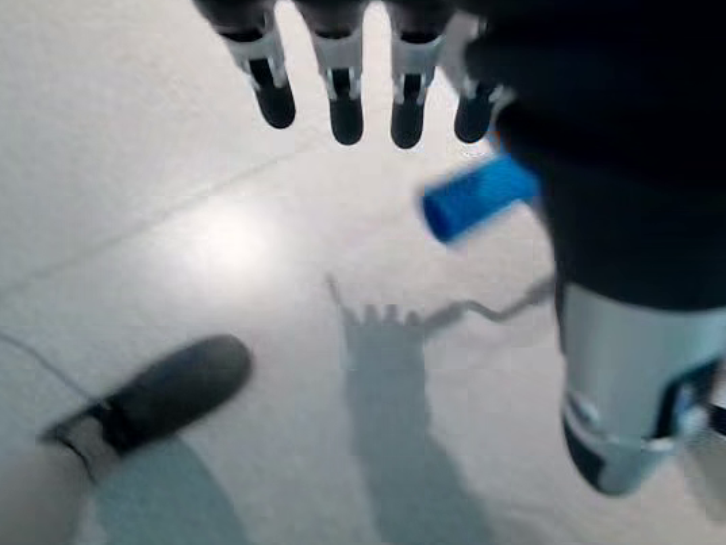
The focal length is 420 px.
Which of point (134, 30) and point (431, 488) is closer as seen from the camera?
point (431, 488)

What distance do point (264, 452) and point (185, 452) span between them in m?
0.078

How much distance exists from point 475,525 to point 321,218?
0.391m

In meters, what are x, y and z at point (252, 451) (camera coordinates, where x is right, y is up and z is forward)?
(-0.117, -0.189, 0.452)

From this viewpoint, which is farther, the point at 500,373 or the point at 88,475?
the point at 500,373

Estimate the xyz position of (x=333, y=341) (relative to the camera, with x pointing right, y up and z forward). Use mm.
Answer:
(-34, -79, 484)

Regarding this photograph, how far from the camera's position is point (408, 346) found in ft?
1.607

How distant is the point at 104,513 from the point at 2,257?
276 millimetres

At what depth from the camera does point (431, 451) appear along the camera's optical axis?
1.541 ft

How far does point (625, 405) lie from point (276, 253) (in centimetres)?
43.1

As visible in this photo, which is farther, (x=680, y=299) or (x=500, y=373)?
(x=500, y=373)

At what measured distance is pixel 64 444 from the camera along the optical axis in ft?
1.255

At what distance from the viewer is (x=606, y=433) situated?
12.0 cm

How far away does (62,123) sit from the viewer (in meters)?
0.496

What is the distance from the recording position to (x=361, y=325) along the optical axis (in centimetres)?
49.0

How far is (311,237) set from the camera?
506 millimetres

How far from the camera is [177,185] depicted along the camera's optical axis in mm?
501
